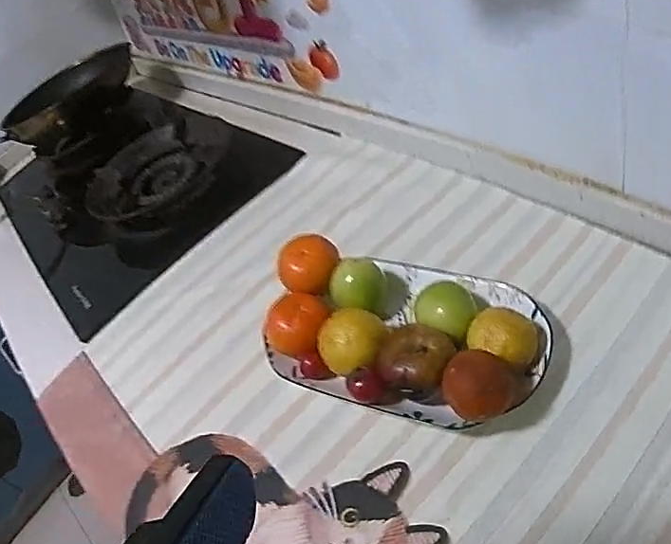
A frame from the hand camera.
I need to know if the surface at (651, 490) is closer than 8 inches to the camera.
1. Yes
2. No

2

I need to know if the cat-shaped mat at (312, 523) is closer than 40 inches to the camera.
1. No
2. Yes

2

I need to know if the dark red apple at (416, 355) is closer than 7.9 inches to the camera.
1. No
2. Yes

1

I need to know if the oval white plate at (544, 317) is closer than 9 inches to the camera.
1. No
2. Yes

1

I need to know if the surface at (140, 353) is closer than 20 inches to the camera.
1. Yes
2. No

2

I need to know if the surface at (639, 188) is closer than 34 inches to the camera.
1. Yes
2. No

1

